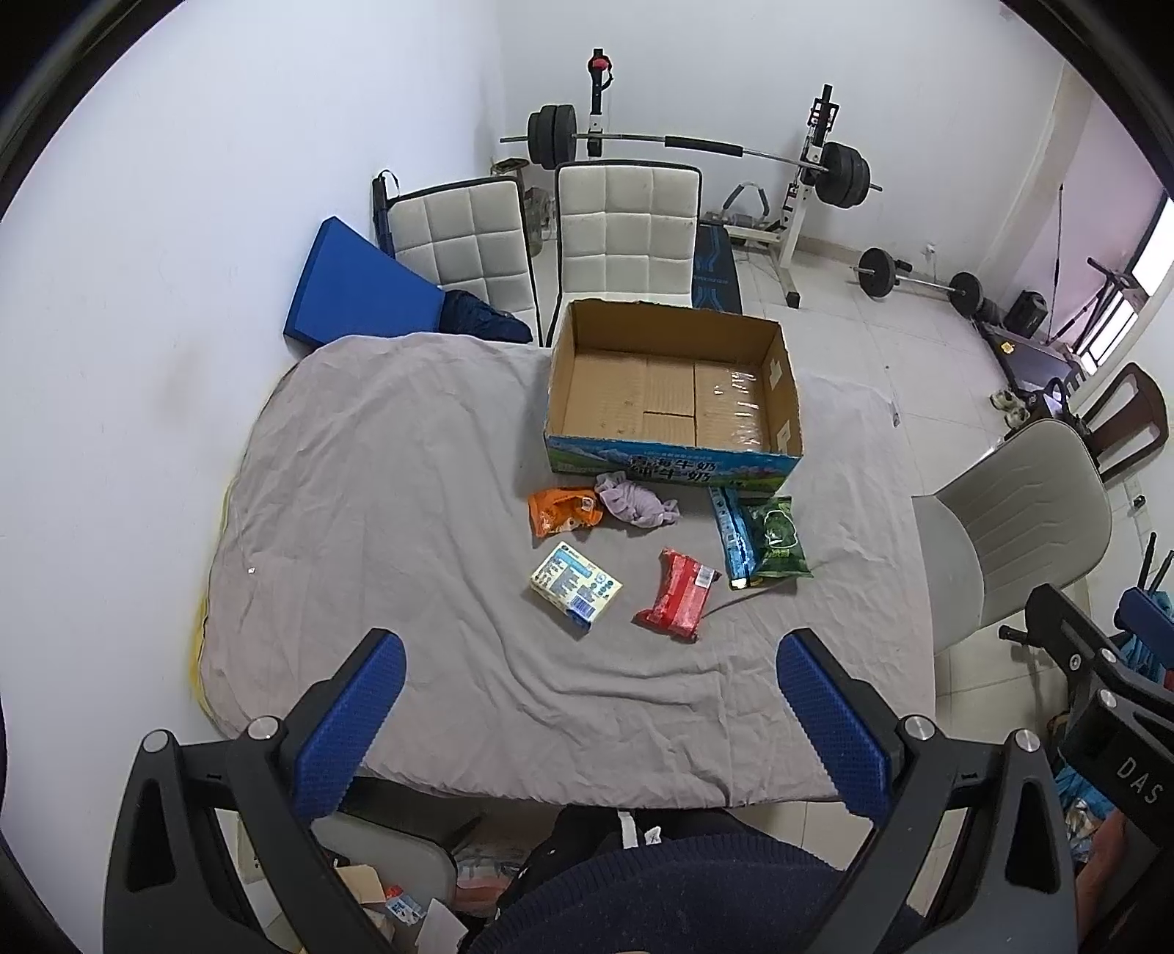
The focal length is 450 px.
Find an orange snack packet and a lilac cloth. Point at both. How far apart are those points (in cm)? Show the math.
Orange snack packet: pixel (556, 508), depth ≈ 59.2 cm
Lilac cloth: pixel (629, 501), depth ≈ 58.2 cm
Gap across the image ≈ 9.6 cm
Depth gap = 59.2 - 58.2 = 1.0 cm
Distance = √(gap across the image² + depth gap²) = √(9.6² + 1.0²) = 9.7 cm
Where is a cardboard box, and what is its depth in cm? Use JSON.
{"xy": [658, 392], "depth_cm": 70.1}
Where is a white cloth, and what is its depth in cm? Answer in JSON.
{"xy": [393, 465], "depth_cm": 64.2}
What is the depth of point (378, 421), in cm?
67.7
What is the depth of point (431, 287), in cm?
106.3
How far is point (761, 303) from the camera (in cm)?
188.4
